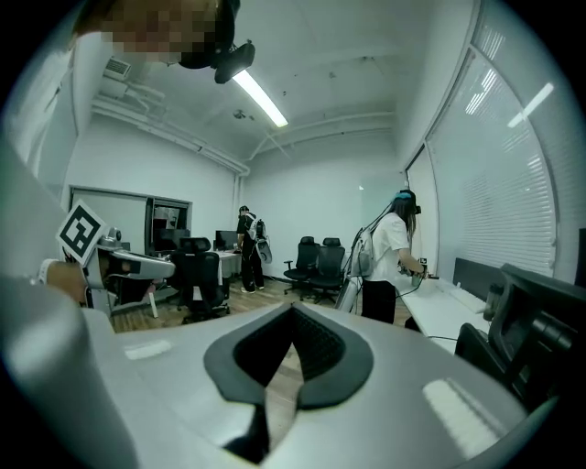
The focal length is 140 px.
Comparing how far point (244, 256) and point (258, 207) are from the camera, the nearer is point (244, 256).
The picture puts point (361, 214) at a depth of 249 cm.
Of point (184, 192) and point (225, 177), the lower depth value goes to point (184, 192).
Point (333, 132) appears at a camera distance of 245 cm.
The depth at point (308, 199) is 297 cm.
The distance from point (333, 132) to point (258, 207) is 249 cm.
